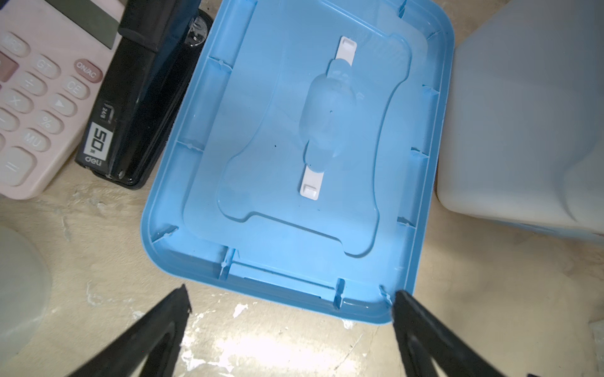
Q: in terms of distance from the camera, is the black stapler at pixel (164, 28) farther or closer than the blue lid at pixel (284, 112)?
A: Closer.
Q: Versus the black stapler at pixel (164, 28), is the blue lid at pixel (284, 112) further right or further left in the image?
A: Right.
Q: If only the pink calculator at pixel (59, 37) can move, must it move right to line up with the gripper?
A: Yes.
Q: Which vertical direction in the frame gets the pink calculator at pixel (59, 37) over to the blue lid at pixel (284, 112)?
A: Down.
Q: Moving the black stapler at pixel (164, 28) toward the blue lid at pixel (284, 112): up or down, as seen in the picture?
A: Down.
